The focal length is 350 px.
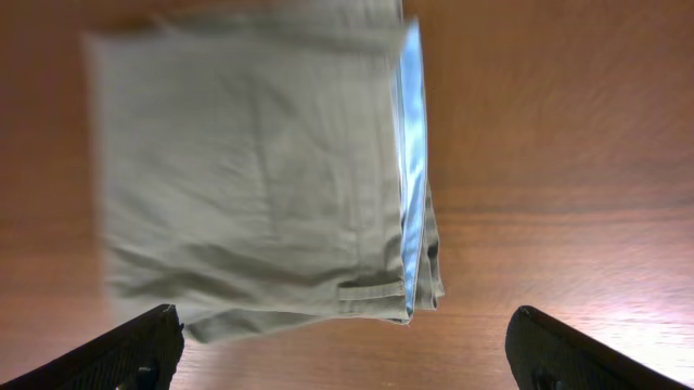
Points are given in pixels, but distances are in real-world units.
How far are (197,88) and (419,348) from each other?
304mm

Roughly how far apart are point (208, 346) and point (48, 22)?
14.62 inches

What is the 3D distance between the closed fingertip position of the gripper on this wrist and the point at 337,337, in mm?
237

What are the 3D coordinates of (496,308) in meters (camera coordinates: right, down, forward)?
(0.120, 0.091, 0.277)

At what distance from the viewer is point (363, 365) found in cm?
30.9

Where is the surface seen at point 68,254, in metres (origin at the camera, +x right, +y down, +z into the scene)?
(-0.301, 0.066, 0.381)

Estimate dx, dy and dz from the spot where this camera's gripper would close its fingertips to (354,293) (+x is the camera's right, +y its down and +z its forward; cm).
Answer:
(0.8, 4.4, 18.3)

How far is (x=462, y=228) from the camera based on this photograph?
0.278m

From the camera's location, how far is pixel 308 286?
0.951 ft

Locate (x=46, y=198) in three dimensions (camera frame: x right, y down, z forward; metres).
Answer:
(-0.327, 0.006, 0.383)

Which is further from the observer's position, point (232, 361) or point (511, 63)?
point (232, 361)

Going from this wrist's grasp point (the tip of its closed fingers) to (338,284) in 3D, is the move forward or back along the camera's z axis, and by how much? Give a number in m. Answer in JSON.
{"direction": "forward", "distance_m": 0.190}

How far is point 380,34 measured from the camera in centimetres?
28.1

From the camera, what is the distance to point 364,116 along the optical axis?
0.290 m

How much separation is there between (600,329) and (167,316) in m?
0.300

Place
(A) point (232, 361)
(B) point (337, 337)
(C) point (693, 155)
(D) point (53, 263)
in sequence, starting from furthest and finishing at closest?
(D) point (53, 263), (A) point (232, 361), (B) point (337, 337), (C) point (693, 155)

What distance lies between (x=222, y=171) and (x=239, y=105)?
6.2 centimetres

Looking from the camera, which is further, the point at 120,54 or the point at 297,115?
the point at 120,54

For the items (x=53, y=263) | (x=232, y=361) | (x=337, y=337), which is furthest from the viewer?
(x=53, y=263)

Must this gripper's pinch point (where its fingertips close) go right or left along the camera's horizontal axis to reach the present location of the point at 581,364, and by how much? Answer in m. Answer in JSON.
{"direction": "right", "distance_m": 0.046}

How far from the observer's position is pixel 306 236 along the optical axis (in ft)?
0.987

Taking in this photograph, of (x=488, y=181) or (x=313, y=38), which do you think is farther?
(x=313, y=38)

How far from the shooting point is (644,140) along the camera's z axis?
0.243 metres

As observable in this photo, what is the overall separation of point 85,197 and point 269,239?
221 mm

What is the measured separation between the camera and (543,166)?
0.260 meters

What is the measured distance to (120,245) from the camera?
1.173 ft

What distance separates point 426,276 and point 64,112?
400 millimetres
